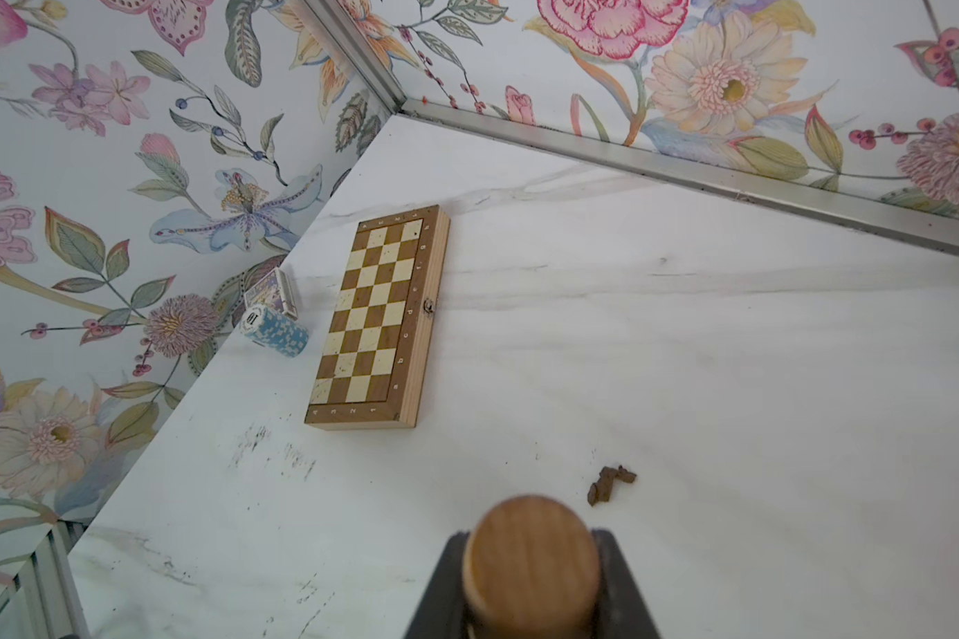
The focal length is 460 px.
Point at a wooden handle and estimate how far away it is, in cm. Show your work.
Location: (529, 560)
Edges: (472, 613), (593, 613)
Apparent size = 593 - 472 = 121 px
Physical size ≈ 1.8 cm
Depth = focal length * physical size / apparent size = 460 * 1.8 / 121 = 6.8 cm
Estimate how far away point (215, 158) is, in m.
0.624
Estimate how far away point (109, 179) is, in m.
0.551
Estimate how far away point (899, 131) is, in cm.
35.2
